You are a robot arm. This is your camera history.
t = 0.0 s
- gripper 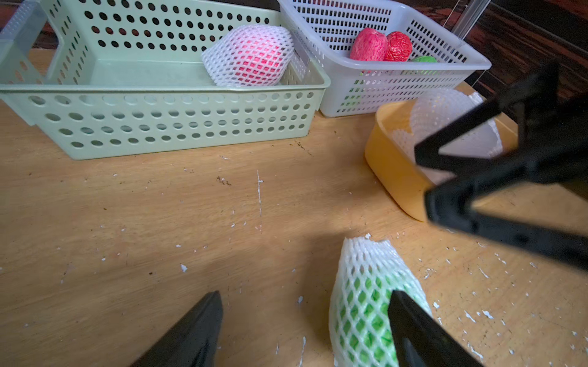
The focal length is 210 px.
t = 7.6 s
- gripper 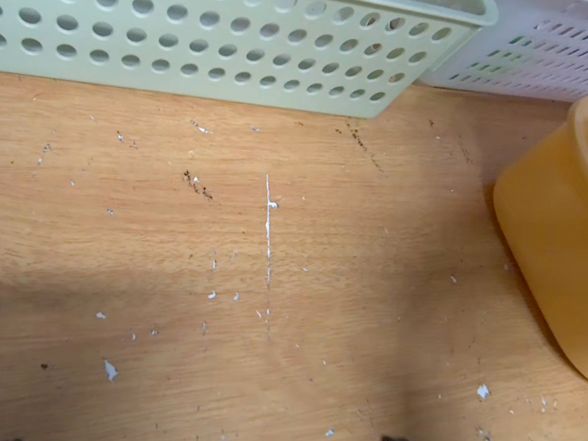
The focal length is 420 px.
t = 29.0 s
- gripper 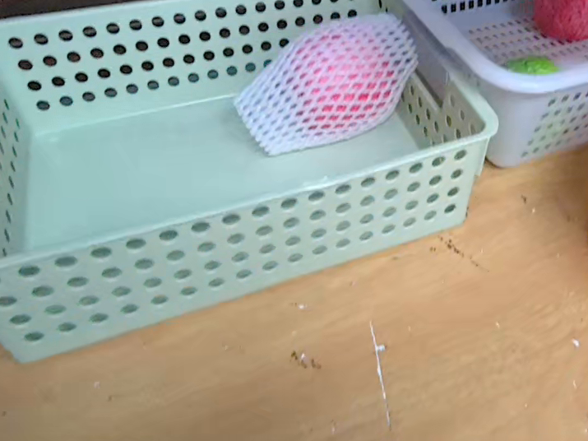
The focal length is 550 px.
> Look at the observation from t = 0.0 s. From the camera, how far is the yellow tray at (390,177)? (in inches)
10.3 inches
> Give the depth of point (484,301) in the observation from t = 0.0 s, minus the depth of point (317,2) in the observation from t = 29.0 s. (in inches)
-8.2 inches
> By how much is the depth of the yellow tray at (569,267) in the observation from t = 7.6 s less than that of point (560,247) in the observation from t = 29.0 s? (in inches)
3.2 inches
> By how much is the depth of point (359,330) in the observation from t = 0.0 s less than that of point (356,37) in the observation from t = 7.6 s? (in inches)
3.4 inches
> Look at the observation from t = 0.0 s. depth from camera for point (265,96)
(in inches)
9.0 inches
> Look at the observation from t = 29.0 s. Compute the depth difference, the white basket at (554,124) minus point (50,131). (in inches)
-3.8 inches
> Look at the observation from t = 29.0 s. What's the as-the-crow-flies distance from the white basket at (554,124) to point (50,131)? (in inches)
14.3 inches
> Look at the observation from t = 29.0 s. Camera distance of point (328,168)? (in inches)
16.1 inches
